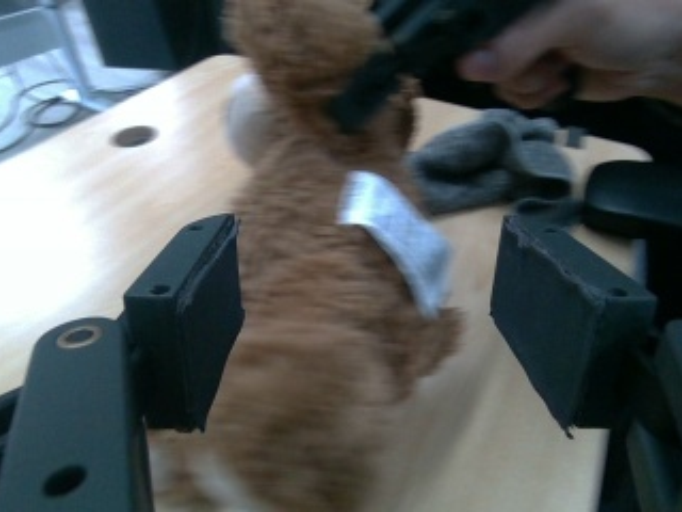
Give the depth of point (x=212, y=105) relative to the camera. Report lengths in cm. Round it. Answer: 58 centimeters, roughly.
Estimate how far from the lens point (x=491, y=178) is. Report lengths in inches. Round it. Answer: It's roughly 16 inches from the lens.
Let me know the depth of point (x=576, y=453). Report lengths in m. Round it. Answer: About 0.26 meters from the camera.
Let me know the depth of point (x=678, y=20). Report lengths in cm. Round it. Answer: 21 centimeters, roughly.
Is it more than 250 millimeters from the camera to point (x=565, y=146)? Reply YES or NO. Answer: YES.
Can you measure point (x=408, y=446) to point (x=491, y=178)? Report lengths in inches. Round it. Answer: About 10 inches.
